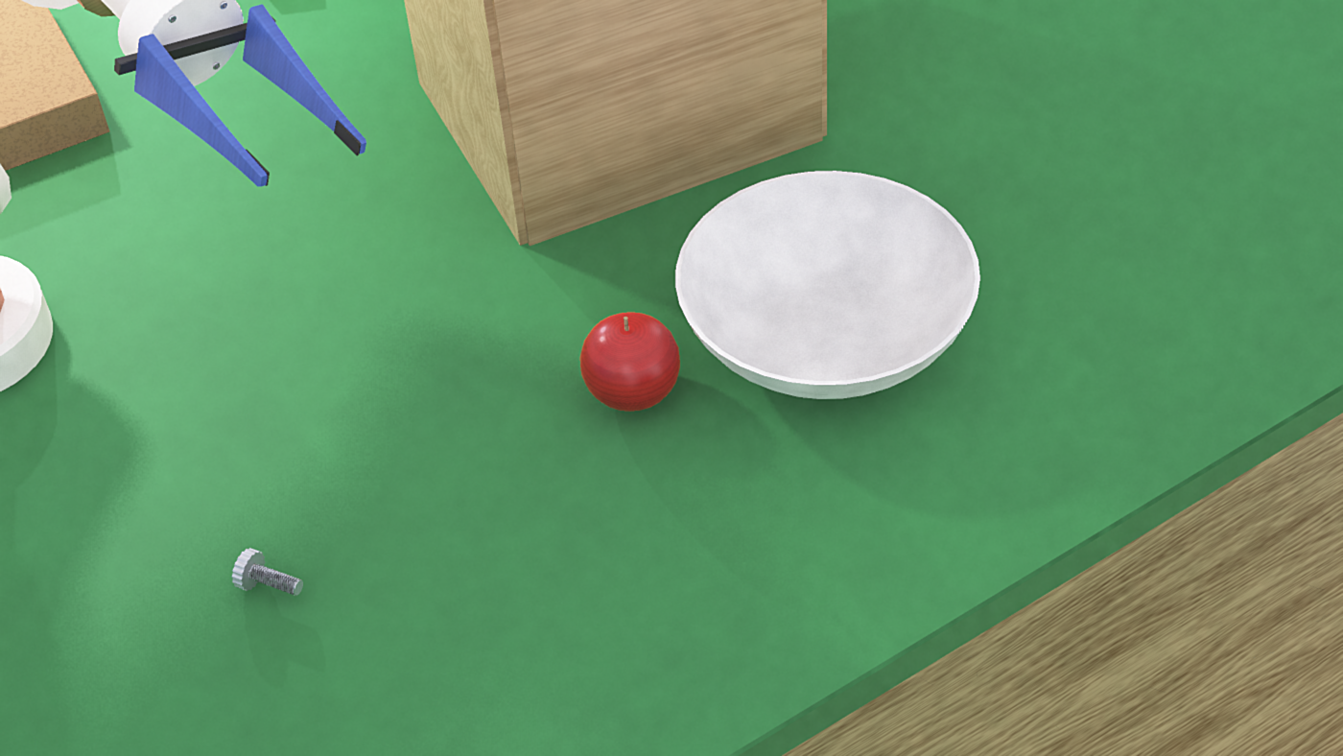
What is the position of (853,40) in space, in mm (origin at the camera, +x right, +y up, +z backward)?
(133, 247, -1545)

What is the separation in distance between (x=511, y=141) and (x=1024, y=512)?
0.402m

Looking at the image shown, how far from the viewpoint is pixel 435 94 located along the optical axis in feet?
4.927

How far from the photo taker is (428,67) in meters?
1.490

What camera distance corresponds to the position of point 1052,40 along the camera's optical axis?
1532 millimetres

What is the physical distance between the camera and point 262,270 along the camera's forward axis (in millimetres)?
1415

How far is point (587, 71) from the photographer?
133.6 centimetres

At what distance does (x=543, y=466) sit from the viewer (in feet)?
4.214

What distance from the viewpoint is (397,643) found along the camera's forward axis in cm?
120.1

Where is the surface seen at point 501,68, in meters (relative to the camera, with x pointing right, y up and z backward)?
(-0.106, 0.192, -1.309)

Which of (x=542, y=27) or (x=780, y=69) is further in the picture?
(x=780, y=69)

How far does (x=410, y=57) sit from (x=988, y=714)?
784 mm

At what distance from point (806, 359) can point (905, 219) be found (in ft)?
0.384

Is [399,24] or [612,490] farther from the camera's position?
[399,24]

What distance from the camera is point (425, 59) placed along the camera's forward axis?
1488 mm

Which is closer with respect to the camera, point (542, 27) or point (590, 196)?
point (542, 27)

